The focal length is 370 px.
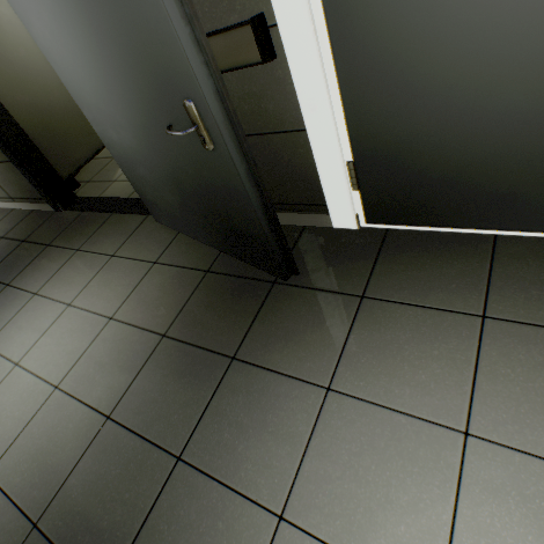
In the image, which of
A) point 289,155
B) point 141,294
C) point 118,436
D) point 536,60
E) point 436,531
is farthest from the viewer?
point 141,294

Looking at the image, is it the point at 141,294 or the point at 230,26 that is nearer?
the point at 230,26

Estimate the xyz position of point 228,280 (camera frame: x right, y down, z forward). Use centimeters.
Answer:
(-27, 5, 225)

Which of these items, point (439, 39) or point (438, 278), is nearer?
point (439, 39)

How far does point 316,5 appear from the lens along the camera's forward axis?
4.63 ft

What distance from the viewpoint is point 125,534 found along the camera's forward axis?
1.46 meters

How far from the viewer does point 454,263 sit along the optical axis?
185 centimetres

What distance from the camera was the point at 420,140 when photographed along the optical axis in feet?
5.45

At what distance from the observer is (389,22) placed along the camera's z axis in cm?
136

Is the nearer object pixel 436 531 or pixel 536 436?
pixel 436 531

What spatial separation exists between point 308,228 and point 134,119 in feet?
3.89

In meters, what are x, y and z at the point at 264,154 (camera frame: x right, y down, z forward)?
(-0.05, -0.67, 2.09)

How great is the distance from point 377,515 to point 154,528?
84 centimetres

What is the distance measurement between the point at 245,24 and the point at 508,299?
62.8 inches

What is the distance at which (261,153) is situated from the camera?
209 centimetres

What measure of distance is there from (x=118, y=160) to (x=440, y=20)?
2036mm

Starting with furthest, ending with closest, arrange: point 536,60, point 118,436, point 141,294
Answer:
point 141,294 > point 118,436 > point 536,60

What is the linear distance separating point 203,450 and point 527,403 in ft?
4.02

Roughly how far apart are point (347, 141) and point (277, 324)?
0.97 meters

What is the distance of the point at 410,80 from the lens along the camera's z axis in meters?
1.49

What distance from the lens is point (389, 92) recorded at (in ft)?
5.09

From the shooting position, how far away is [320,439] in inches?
58.7

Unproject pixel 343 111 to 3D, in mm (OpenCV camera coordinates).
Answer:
(316, -734, 1694)
